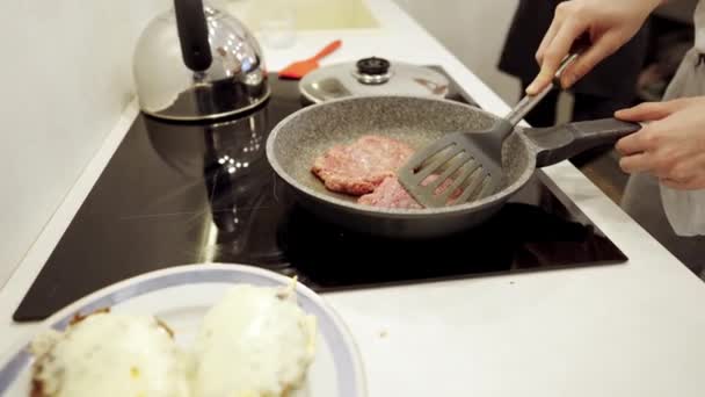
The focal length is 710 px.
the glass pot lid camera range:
0.961 m
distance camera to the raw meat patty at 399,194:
0.686 m
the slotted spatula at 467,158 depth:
0.701 m
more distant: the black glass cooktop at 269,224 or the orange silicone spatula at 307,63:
The orange silicone spatula
